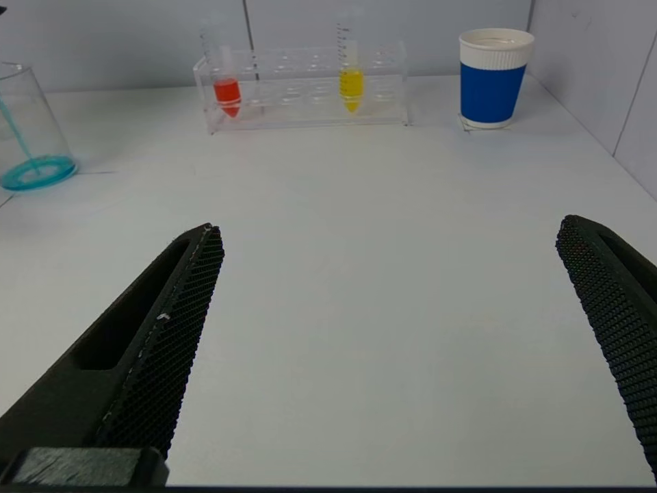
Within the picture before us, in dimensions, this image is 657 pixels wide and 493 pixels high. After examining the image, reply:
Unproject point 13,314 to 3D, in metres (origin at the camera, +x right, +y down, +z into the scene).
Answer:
(-0.216, 0.047, 0.317)

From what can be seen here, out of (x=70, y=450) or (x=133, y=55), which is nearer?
(x=70, y=450)

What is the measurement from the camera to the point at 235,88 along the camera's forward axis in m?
0.527

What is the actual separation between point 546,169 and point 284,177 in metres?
0.254

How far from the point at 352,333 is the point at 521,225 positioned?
0.566 feet

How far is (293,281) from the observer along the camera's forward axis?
32.0 centimetres

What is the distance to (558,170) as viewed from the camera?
41.5 centimetres

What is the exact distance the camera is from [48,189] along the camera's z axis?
461mm

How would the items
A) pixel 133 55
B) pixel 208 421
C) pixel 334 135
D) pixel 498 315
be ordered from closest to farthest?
pixel 208 421, pixel 498 315, pixel 334 135, pixel 133 55

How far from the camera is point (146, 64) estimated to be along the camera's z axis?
67.8 cm

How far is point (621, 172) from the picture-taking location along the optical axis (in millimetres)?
402

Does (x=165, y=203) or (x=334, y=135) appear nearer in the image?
(x=165, y=203)

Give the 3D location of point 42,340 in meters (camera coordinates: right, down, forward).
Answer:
(-0.183, 0.060, 0.295)

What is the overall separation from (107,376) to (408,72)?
67.3 centimetres

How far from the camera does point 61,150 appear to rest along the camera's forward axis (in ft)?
1.533

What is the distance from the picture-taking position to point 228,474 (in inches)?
8.44

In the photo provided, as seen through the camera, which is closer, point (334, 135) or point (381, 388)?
point (381, 388)

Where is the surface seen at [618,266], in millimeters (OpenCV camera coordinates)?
(63, 4, 92)

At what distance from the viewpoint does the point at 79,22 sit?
0.649m

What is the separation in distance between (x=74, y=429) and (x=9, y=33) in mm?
798

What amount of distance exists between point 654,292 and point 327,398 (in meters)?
0.184

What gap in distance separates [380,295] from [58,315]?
220 mm

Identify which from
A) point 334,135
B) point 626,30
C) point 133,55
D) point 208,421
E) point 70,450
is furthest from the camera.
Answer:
point 133,55
